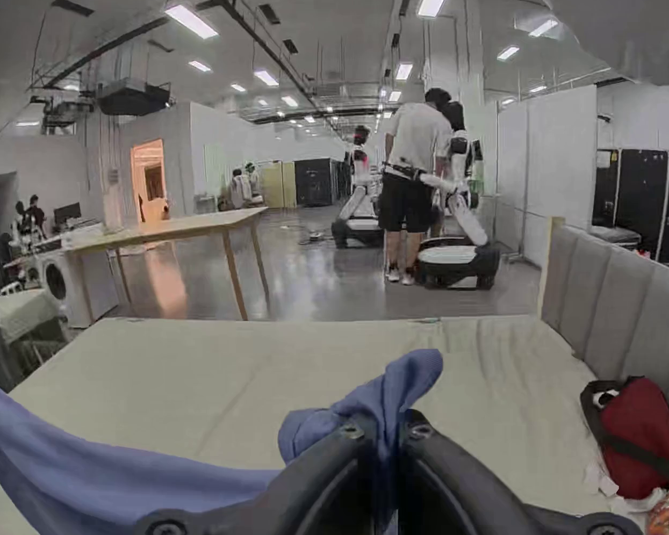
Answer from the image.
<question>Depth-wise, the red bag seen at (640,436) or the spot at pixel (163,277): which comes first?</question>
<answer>the red bag seen at (640,436)</answer>
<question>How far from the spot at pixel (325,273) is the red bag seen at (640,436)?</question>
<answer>about 292 cm</answer>
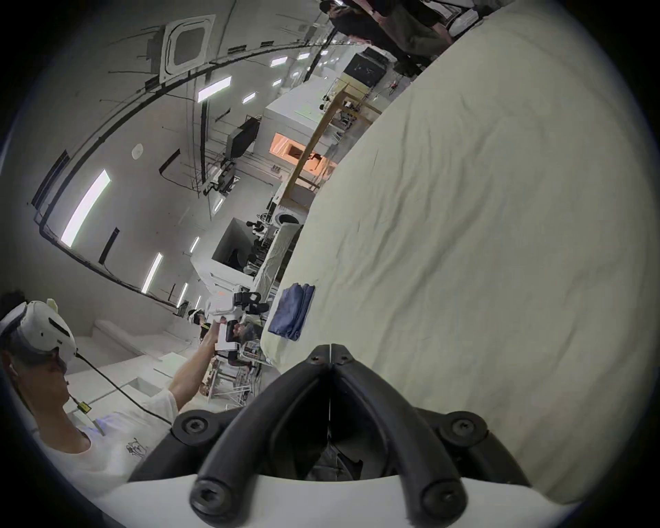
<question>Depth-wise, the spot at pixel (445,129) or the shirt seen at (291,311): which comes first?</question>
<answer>the spot at pixel (445,129)</answer>
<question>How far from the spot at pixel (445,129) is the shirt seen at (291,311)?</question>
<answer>about 57 cm</answer>
